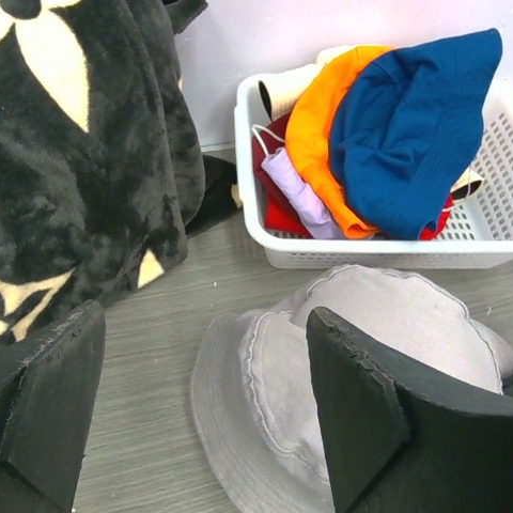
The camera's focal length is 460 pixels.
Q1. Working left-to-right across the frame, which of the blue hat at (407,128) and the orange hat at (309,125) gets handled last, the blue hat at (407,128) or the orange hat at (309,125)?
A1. the blue hat

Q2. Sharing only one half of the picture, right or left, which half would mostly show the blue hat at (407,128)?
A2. right

